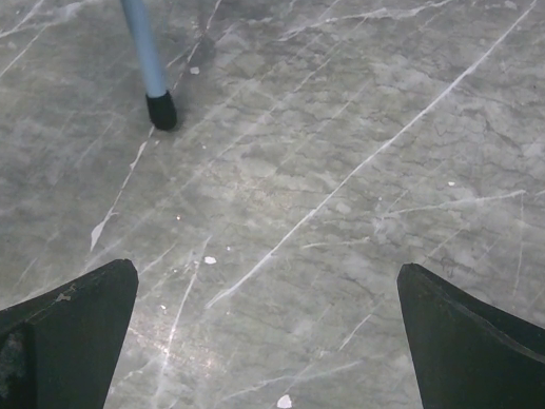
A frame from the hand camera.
> Camera-to-point (434, 123) range?
A: 0.217 m
B: 0.151 m
C: 0.105 m
D: 0.313 m
D
> From the camera's viewpoint, is point (60, 249) closer in than point (494, 395)?
A: Yes
B: No
B
> Which is the far one, point (183, 327) or point (4, 129)?
A: point (183, 327)
B: point (4, 129)
B
> Point (462, 219) is how far from the camera?
A: 0.299 m
B: 0.144 m
A
> Work out how far point (200, 240) is from the camera's viewpoint.
A: 0.322 m
B: 0.162 m
A
> What's the spatial distance between point (200, 240) and point (60, 249)?
A: 0.177 m
B: 0.039 m
C: 0.107 m
D: 0.064 m
C
